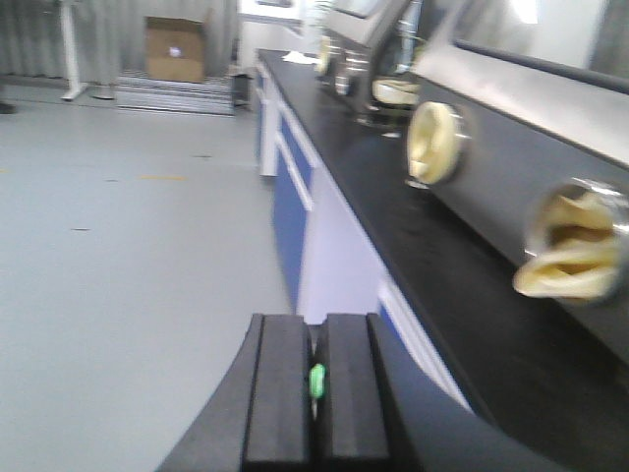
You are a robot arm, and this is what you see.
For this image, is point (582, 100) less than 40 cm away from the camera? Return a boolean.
false
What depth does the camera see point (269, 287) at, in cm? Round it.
200 cm
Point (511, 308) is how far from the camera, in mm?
679 mm
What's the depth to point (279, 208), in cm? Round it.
211 cm
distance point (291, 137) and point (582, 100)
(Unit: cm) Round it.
130 cm
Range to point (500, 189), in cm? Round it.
75 cm
